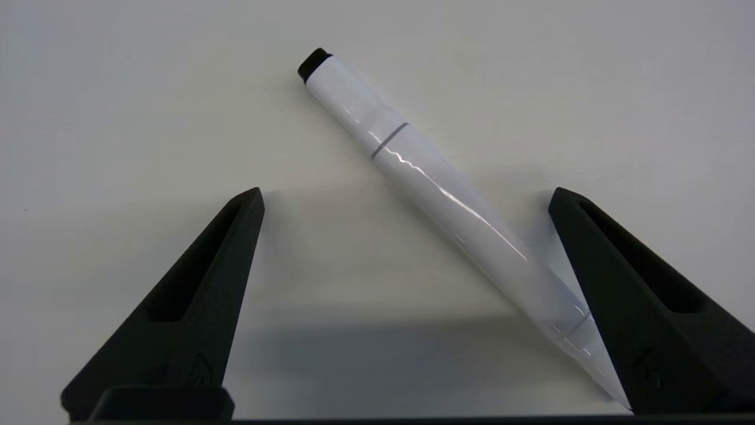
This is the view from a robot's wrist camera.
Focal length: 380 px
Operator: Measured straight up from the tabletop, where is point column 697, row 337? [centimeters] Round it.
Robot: ~7 centimetres.
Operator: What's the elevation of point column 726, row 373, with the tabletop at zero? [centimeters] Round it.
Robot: ~7 centimetres.
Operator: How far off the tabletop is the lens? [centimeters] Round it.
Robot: ~14 centimetres.
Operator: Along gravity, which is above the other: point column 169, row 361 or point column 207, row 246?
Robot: Point column 169, row 361.
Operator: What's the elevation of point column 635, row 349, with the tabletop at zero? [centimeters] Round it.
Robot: ~5 centimetres.
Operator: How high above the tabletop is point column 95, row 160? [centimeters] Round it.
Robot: ~0 centimetres.
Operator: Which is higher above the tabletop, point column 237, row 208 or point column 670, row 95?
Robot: Point column 237, row 208.
